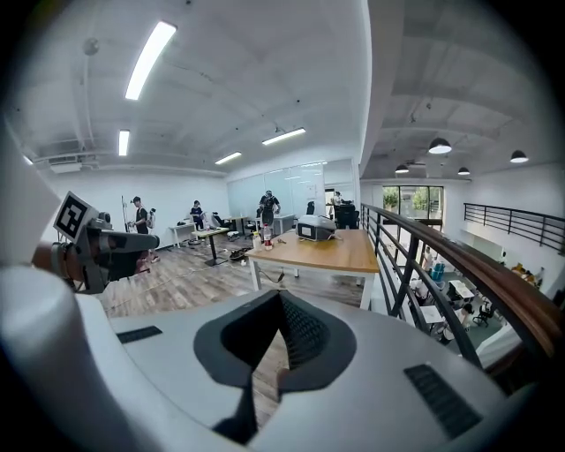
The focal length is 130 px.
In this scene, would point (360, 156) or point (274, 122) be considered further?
point (274, 122)

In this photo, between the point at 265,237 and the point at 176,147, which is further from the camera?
the point at 176,147

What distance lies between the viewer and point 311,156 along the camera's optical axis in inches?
157.87

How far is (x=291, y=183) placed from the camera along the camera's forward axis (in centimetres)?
447.9

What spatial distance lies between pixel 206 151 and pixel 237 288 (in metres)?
5.51

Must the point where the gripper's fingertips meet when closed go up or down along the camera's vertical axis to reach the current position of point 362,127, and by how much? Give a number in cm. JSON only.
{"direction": "up", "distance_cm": 185.7}

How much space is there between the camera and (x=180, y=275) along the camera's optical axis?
7.072 ft

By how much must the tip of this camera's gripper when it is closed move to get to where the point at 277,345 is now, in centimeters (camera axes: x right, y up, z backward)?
(-3.3, -99.4, -80.7)

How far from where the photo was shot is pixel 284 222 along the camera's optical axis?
14.188ft

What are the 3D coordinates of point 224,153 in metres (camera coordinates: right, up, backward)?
(-2.464, 3.014, -5.092)

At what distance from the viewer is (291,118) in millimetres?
3315

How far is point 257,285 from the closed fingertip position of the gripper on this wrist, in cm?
121.6

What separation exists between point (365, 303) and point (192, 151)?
6.43m

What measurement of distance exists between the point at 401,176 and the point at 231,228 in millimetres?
7950

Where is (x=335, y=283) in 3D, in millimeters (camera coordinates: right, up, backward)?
(759, -855, -1732)

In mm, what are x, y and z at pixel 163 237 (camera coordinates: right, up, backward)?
(-4164, -505, -3791)

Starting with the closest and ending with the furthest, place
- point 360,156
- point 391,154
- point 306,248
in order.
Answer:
point 306,248 → point 360,156 → point 391,154

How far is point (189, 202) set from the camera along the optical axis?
4.65 meters

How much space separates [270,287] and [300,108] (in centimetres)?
414.9

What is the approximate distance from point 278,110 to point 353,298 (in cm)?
436.4

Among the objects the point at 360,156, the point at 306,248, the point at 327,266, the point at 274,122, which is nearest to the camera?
the point at 327,266

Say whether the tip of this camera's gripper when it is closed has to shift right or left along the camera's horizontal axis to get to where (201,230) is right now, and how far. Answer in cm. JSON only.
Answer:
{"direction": "left", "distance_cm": 168.2}

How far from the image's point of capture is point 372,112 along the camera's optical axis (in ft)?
3.59

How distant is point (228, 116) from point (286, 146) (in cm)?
213.4

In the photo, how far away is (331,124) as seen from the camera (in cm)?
341.9

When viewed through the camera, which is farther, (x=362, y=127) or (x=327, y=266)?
(x=362, y=127)

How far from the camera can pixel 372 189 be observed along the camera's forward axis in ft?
18.41
